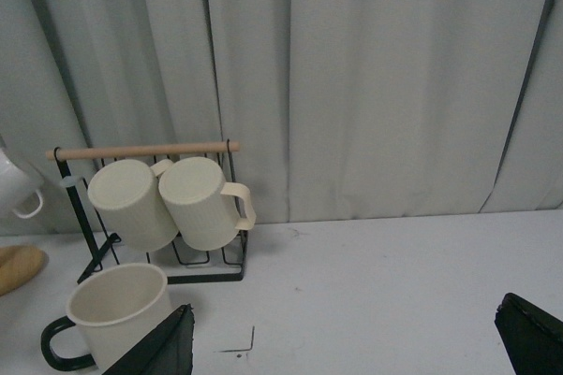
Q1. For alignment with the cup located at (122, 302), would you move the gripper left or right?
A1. left

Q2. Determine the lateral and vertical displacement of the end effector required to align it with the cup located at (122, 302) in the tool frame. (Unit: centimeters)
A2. left: 21.4 / down: 22.4

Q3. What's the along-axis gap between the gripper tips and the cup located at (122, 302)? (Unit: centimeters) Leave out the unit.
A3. 24.8

